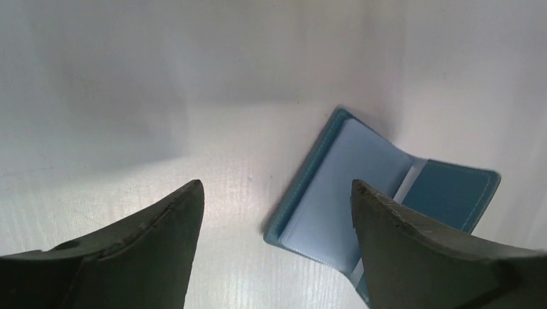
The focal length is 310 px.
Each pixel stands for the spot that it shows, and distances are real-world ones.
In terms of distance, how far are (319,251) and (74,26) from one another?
7.69 inches

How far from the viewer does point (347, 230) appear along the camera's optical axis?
224 millimetres

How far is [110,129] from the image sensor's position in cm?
14.7

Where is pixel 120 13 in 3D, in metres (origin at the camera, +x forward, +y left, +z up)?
(0.133, 0.067, 0.062)

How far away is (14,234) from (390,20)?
0.794 ft

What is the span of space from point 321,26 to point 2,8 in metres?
0.146

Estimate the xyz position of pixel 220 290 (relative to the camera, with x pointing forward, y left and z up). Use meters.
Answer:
(0.211, 0.036, -0.094)

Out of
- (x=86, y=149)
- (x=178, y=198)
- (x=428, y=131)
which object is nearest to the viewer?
(x=178, y=198)

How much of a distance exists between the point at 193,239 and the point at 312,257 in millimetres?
119

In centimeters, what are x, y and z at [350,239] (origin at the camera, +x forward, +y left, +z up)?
(22.7, -5.8, -6.4)

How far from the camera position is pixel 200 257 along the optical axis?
19.4 centimetres

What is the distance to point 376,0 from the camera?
0.189 meters

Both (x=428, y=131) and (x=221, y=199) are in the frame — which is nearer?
(x=221, y=199)

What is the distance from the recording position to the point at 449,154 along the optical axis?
0.278 metres

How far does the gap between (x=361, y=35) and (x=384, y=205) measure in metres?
0.129

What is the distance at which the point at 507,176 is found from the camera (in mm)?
344

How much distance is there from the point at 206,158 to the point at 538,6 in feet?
1.055

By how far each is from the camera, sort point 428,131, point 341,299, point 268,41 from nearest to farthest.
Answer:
point 268,41, point 428,131, point 341,299

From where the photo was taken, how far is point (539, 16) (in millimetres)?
271

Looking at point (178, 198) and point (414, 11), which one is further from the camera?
point (414, 11)

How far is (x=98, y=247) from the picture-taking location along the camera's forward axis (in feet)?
0.233

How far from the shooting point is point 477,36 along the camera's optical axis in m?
0.242

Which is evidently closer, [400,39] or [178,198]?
[178,198]
